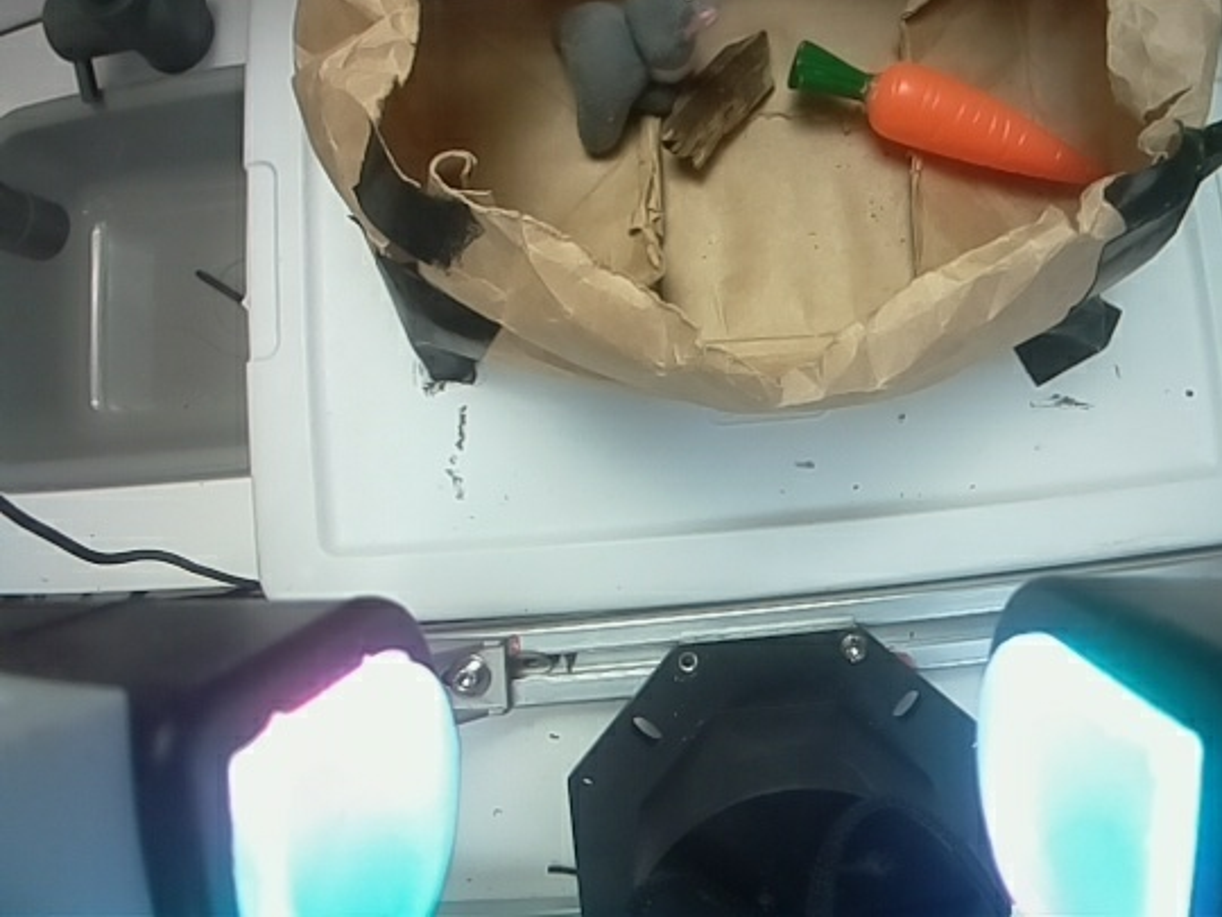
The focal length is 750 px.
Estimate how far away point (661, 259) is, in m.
0.313
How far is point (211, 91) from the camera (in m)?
0.374
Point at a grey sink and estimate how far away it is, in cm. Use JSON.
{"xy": [116, 284], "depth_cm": 44.1}
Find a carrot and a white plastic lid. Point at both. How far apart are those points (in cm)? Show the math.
Carrot: at (980, 125), depth ≈ 29.2 cm
White plastic lid: at (793, 490), depth ≈ 31.3 cm
Offset in the image plane ≈ 16.4 cm
Depth offset = 31.3 − 29.2 = 2.1 cm
Total distance = √(offset in the image plane² + depth offset²) = √(16.4² + 2.1²) = 16.5 cm
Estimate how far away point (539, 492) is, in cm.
31.6
